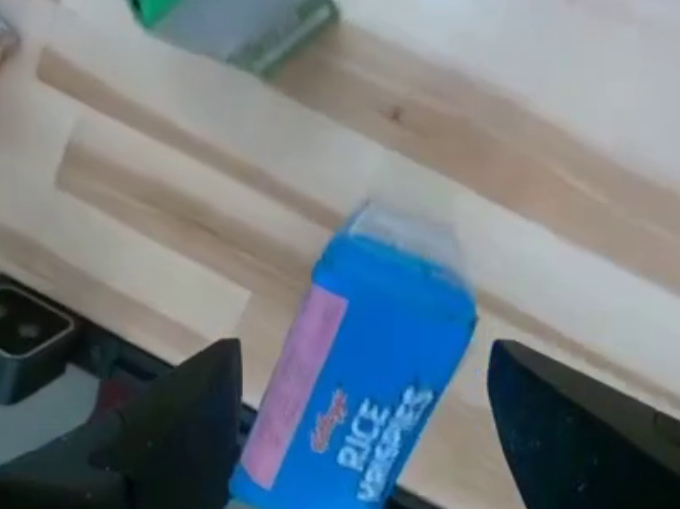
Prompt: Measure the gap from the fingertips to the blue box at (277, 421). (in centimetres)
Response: about 3.9 centimetres

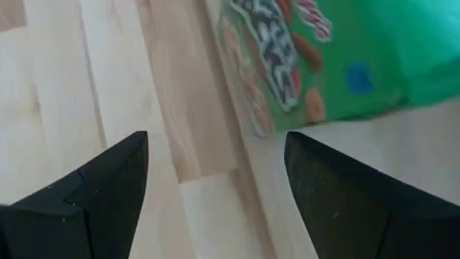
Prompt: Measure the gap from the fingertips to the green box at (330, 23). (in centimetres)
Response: about 5.5 centimetres

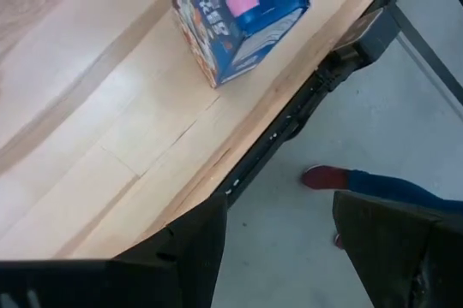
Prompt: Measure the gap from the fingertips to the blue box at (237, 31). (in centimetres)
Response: about 8.4 centimetres

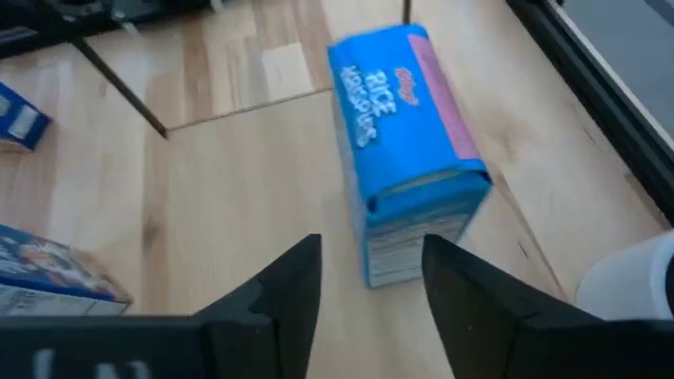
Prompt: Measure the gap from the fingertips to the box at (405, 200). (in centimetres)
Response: about 1.9 centimetres

